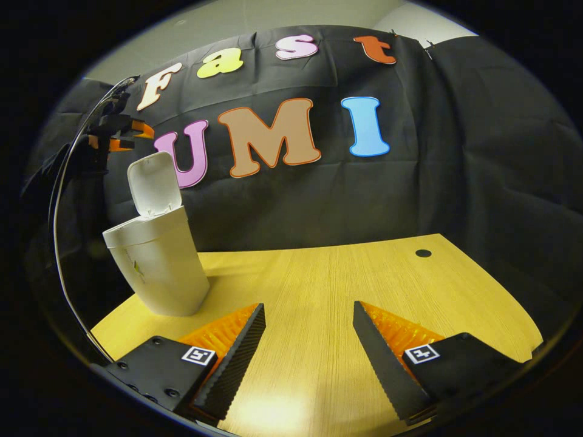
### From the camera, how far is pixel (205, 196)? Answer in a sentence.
Pixel (205, 196) has a depth from the camera of 743 mm.

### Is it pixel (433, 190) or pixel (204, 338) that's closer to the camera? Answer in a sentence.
Between pixel (433, 190) and pixel (204, 338), the one more in the foreground is pixel (204, 338).

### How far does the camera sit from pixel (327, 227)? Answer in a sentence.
From the look of it, pixel (327, 227) is 720 mm from the camera.

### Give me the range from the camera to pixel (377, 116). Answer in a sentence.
From the viewpoint of this photo, pixel (377, 116) is 590 mm away.

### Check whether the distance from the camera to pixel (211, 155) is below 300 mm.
No.

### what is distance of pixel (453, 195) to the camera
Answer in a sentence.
The distance between the lens and pixel (453, 195) is 614 mm.

